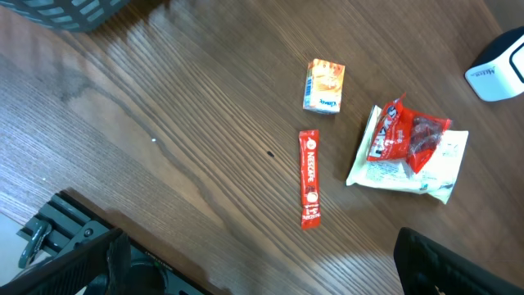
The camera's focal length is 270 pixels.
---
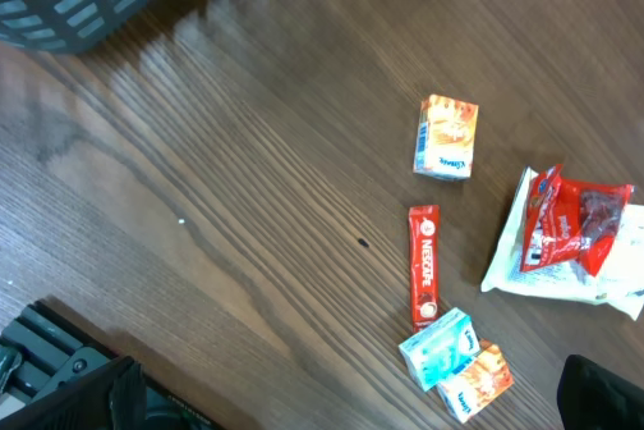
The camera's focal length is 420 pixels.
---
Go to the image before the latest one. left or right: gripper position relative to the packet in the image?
left

